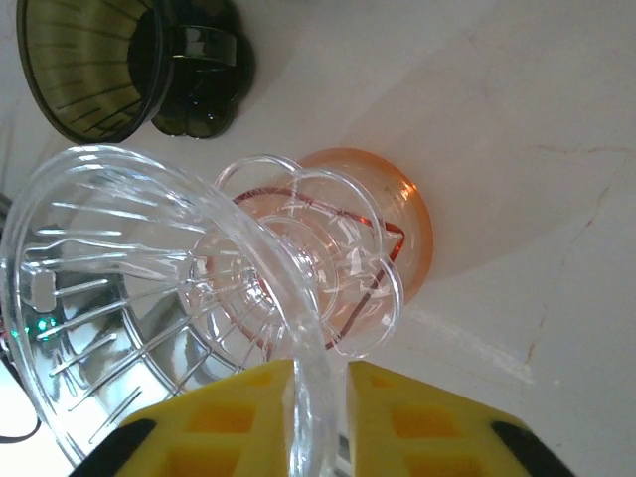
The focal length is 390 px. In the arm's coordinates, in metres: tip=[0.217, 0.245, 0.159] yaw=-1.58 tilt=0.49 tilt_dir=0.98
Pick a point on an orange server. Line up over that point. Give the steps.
Orange server: pixel (397, 224)
Going straight down, the gripper lands at: (423, 250)
Gap right in the image ≈ -0.015 m
Gap up in the image ≈ 0.014 m
Image right, in the arm's axes = (cos(yaw), sin(yaw)) = (cos(-1.58), sin(-1.58)) = (-0.009, -1.000)
Image up, in the arm's axes = (-sin(yaw), cos(yaw)) = (1.000, -0.009)
Move = gap right × image right + gap up × image up = -0.015 × (-0.009, -1.000) + 0.014 × (1.000, -0.009) = (0.014, 0.015) m
Target = tip + move = (0.217, 0.245) + (0.014, 0.015) = (0.231, 0.260) m
Distance to move = √(0.014² + 0.015²) = 0.021 m
Lined up to begin with (within 0.02 m)? 0.021 ≥ 0.02, so no
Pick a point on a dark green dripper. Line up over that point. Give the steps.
Dark green dripper: pixel (94, 60)
Going straight down, the gripper lands at: (423, 250)
Gap right in the image ≈ -0.192 m
Gap up in the image ≈ 0.109 m
Image right, in the arm's axes = (cos(yaw), sin(yaw)) = (cos(-1.58), sin(-1.58)) = (-0.009, -1.000)
Image up, in the arm's axes = (-sin(yaw), cos(yaw)) = (1.000, -0.009)
Move = gap right × image right + gap up × image up = -0.192 × (-0.009, -1.000) + 0.109 × (1.000, -0.009) = (0.111, 0.191) m
Target = tip + move = (0.217, 0.245) + (0.111, 0.191) = (0.328, 0.436) m
Distance to move = √(0.111² + 0.191²) = 0.221 m
Lined up to begin with (within 0.02 m)? 0.221 ≥ 0.02, so no
